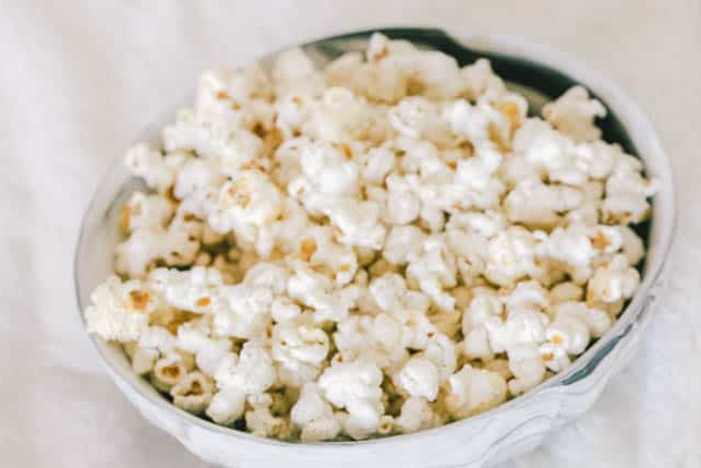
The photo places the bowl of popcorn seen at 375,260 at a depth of 80.3 centimetres.
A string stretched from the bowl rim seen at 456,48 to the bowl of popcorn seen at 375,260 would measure 11.3 centimetres.
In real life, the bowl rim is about 20.9 centimetres long.
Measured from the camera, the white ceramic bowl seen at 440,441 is 75.1 centimetres away.
